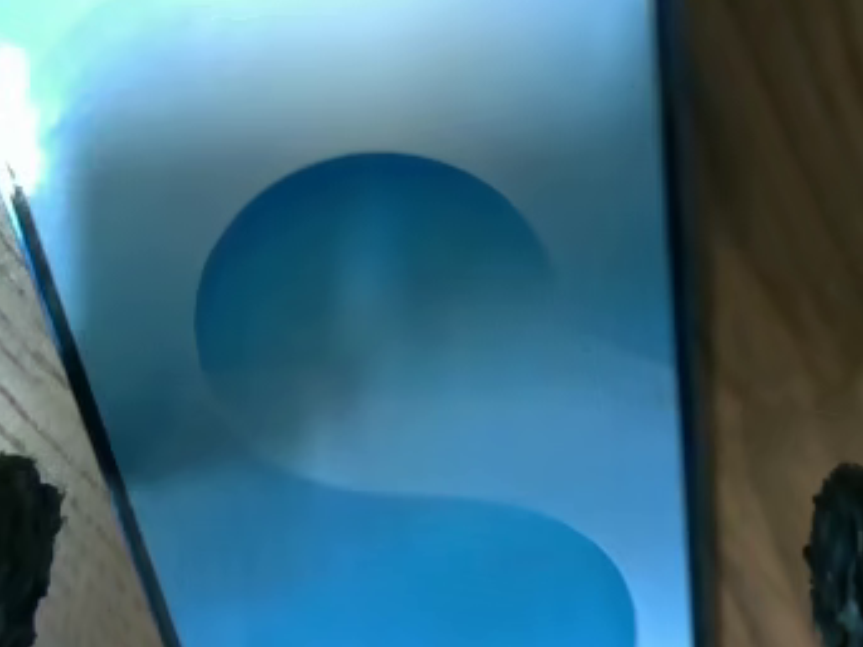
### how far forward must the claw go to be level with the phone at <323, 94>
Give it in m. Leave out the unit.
0.019

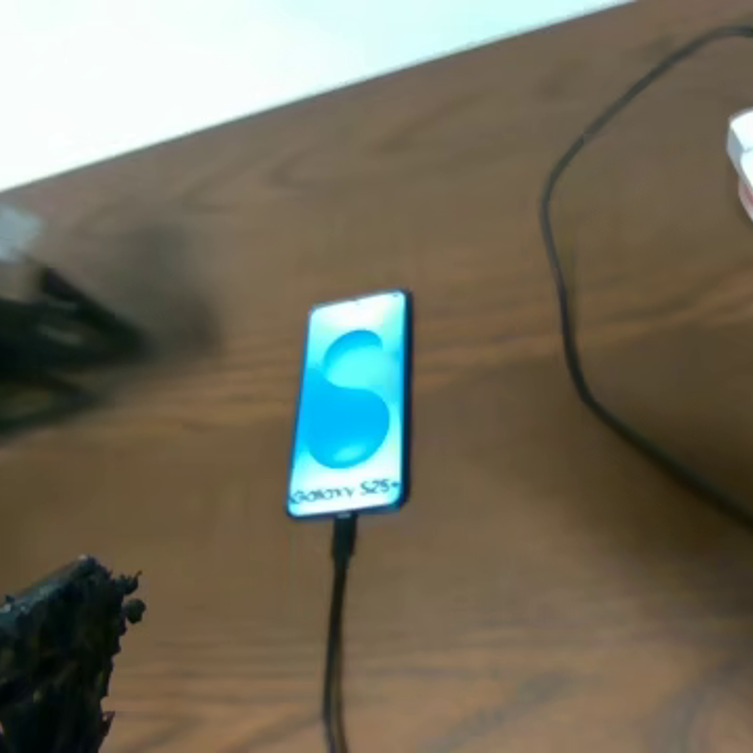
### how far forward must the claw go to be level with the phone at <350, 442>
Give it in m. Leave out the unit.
0.292

